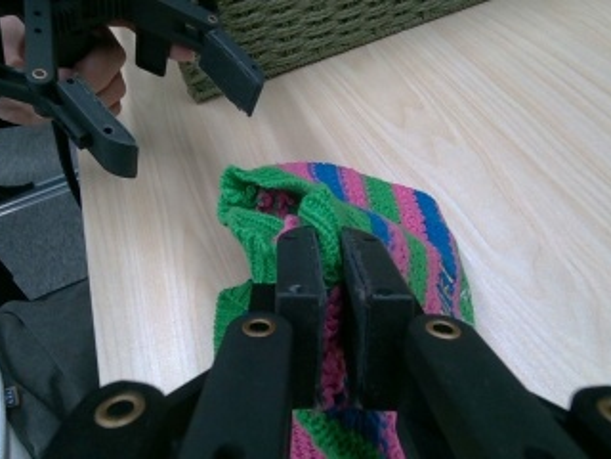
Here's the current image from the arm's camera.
Input: The spot at pixel (x=497, y=249) and the spot at pixel (x=117, y=186): which of them is farther from the lens? Reply in plain English.
Output: The spot at pixel (x=117, y=186) is deeper.
Input: Of the spot at pixel (x=415, y=341) and the spot at pixel (x=144, y=123), which is a longer way from the camera? Reply in plain English.
Output: The spot at pixel (x=144, y=123), I'd say.
Input: From the camera, how far is the spot at pixel (x=188, y=370)? [inches] Reply in plain English.
Output: Estimated at 8.7 inches.
